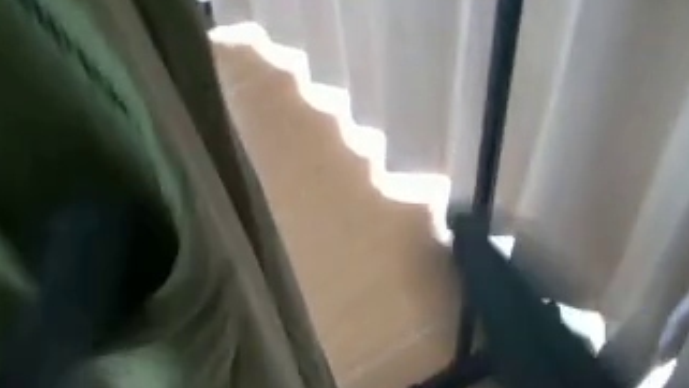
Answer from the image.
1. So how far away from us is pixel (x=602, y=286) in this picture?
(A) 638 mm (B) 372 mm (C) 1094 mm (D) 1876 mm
(C)
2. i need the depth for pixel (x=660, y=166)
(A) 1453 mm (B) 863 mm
(B)
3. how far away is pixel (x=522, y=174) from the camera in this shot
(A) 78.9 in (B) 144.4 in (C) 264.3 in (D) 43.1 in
(D)
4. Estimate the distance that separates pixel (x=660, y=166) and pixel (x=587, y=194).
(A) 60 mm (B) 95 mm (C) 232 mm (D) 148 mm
(D)
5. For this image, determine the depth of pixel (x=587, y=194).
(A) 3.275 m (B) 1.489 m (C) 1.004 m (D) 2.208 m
(C)
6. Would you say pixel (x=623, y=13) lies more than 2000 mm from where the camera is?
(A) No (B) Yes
(A)
